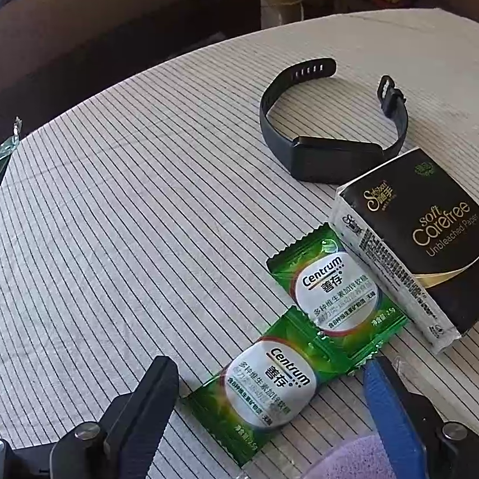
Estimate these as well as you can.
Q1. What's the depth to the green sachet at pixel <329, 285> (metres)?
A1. 0.131 m

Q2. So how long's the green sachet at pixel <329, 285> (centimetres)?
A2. 5.3 cm

